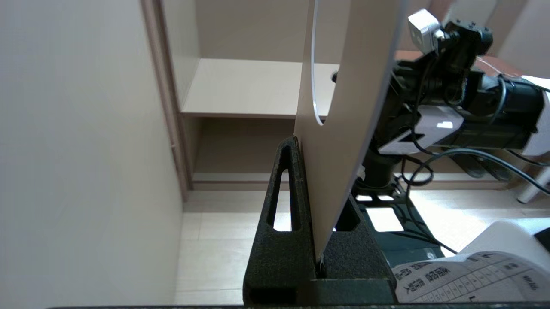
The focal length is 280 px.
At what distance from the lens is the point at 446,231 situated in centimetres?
122.6

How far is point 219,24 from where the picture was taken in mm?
1294

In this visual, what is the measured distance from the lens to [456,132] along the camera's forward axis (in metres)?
0.410

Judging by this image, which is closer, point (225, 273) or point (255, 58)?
point (225, 273)

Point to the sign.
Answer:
(343, 107)

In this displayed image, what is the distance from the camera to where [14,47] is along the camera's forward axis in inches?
10.90

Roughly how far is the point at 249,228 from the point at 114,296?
0.739 metres

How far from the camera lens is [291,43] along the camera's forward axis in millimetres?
1388

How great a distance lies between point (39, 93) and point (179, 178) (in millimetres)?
820

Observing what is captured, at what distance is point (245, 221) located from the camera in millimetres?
1212

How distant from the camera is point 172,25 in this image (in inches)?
33.99

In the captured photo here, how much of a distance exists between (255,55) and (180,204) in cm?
81.4

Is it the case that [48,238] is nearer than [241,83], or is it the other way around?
[48,238]

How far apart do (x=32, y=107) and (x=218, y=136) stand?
4.035ft

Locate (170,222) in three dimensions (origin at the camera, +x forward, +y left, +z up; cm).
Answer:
(94.2, 36.5, -22.0)

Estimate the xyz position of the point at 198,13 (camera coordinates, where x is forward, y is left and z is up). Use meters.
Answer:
(1.254, 0.363, 0.656)

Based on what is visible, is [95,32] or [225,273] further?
[225,273]

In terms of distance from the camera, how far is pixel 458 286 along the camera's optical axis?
25.4 cm
